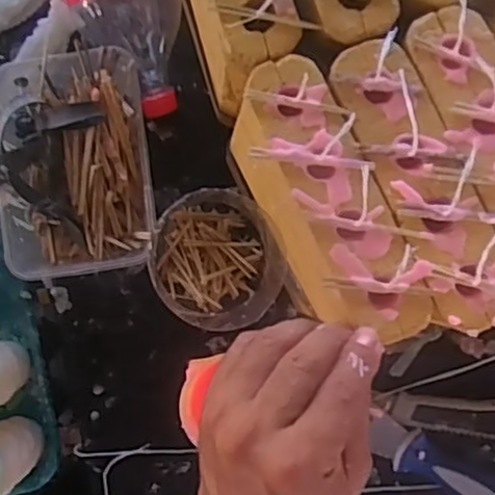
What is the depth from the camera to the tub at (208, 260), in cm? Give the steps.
Edge pixels: (216, 188), (216, 332)
Actual span parallel to the image plane ≈ 11.0 cm
Span in the image = 332 - 188 = 144 px
Focal length ≈ 650 px
Distance from the camera = focal length · actual span / span in the image = 650 · 11.0 / 144 = 49.7 cm
